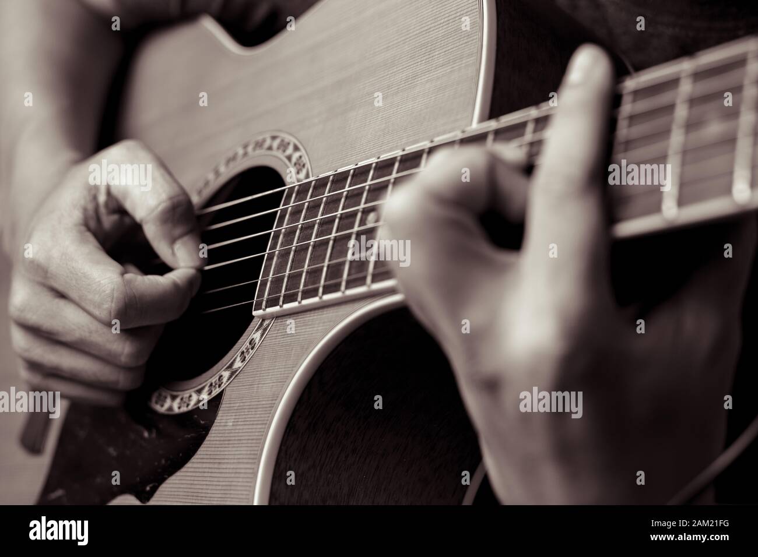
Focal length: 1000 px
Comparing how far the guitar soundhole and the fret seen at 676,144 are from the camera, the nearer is the fret.
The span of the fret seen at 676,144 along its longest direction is 4.7cm.
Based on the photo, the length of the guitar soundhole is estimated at 10.3cm.
